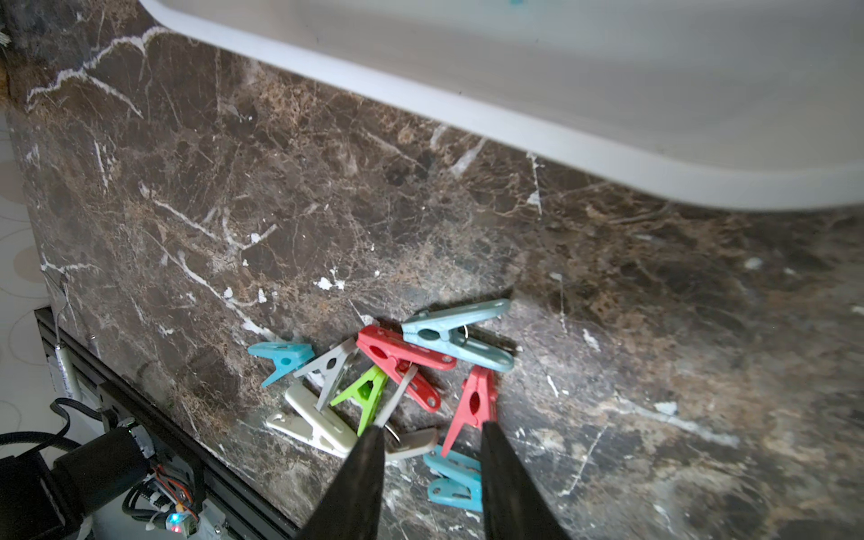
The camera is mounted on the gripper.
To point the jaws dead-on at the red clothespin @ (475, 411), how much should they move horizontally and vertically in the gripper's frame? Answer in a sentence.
In the gripper frame, pointing the fingers straight at the red clothespin @ (475, 411) calls for a shift of 0.8 in to the right and 1.4 in down.
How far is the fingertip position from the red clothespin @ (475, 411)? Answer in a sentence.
The gap from the gripper tips to the red clothespin @ (475, 411) is around 2.3 in.
